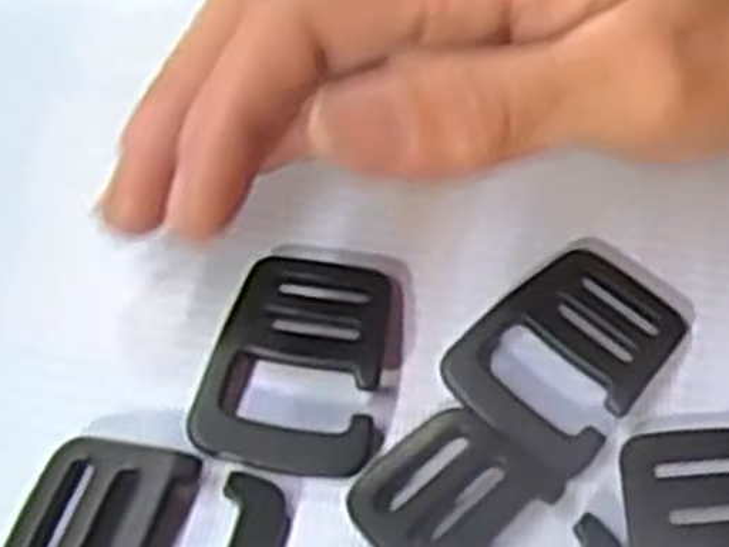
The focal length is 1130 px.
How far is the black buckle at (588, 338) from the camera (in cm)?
21.6
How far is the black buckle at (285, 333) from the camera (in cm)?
21.4
